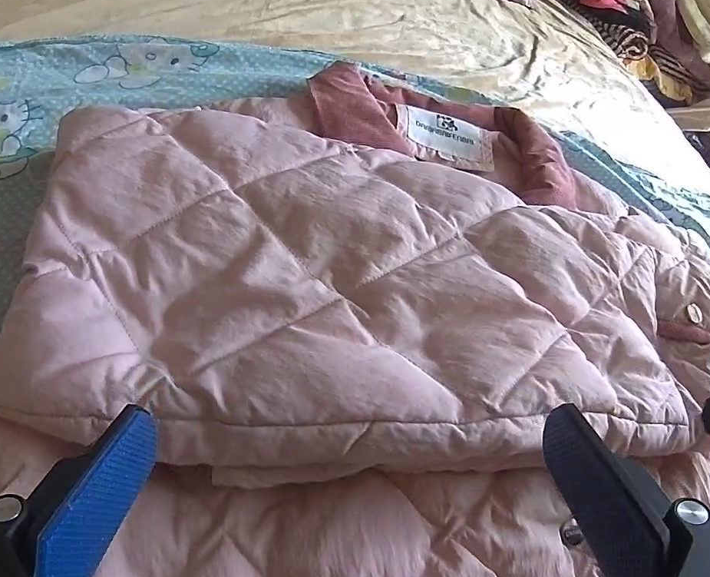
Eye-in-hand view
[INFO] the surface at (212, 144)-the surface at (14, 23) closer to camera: surface at (212, 144)
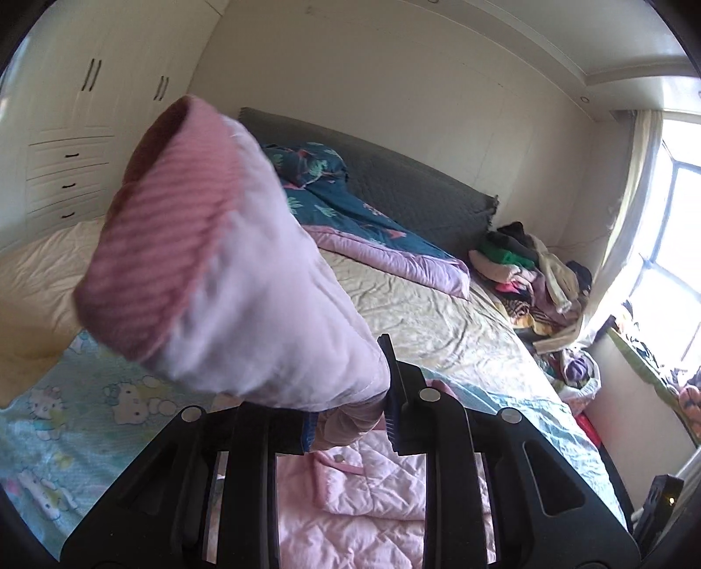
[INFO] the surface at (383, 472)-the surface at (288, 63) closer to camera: surface at (383, 472)
